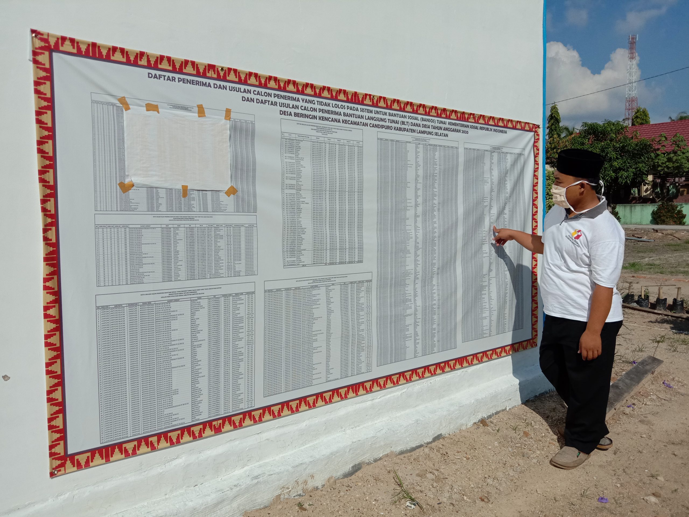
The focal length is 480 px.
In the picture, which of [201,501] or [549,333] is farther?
[549,333]

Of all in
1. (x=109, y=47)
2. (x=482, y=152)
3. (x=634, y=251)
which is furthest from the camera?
(x=634, y=251)

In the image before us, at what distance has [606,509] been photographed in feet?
8.69

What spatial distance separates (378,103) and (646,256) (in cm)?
1369

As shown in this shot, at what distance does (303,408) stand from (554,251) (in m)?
1.87

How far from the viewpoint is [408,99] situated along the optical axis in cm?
308

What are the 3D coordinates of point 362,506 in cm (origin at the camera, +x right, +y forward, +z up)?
(10, 257, -133)

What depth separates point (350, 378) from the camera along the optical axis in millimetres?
2900

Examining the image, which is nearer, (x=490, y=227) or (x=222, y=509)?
(x=222, y=509)

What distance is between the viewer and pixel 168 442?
2.28 m

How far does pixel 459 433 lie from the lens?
3395 millimetres

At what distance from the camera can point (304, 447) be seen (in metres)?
2.71

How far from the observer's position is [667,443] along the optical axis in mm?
3324

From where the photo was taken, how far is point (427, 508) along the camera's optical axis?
259 cm

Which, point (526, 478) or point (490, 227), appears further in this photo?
point (490, 227)

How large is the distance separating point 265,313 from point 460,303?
60.5 inches

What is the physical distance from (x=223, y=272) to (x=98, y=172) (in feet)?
2.31

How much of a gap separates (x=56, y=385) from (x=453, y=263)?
244cm

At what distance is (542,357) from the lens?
3.38 metres

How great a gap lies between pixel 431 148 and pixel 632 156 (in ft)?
77.0

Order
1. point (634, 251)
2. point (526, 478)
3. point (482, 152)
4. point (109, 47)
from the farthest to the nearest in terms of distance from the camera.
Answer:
point (634, 251) → point (482, 152) → point (526, 478) → point (109, 47)

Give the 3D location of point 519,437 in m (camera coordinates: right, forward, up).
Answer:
(1.24, 3.41, -1.27)

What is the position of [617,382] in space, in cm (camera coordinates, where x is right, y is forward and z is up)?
(230, 405, -105)
